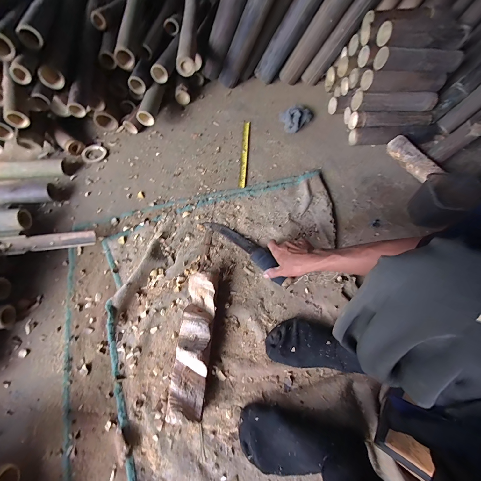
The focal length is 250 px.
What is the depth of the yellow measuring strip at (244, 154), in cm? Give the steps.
Edge pixels: (248, 121), (241, 188)
True size ≈ 23.1 cm
Apparent size = √((248 - 241)² + (188 - 121)²) = 67 px
Distance = focal length × true size / apparent size = 250 × 23.1 / 67 = 86.2 cm
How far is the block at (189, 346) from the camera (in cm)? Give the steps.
Edge pixels: (203, 272), (183, 415)
True size ≈ 33.0 cm
Apparent size = √((203 - 183)² + (415 - 272)²) = 144 px
Distance = focal length × true size / apparent size = 250 × 33.0 / 144 = 57.3 cm
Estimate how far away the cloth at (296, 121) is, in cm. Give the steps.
Edge pixels: (284, 130), (312, 110)
True size ≈ 12.2 cm
Apparent size = √((312 - 284)² + (130 - 110)²) = 34 px
Distance = focal length × true size / apparent size = 250 × 12.2 / 34 = 89.7 cm
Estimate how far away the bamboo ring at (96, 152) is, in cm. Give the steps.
Edge pixels: (80, 154), (108, 154)
True size ≈ 9.5 cm
Apparent size = 108 - 80 = 28 px
Distance = focal length × true size / apparent size = 250 × 9.5 / 28 = 84.8 cm
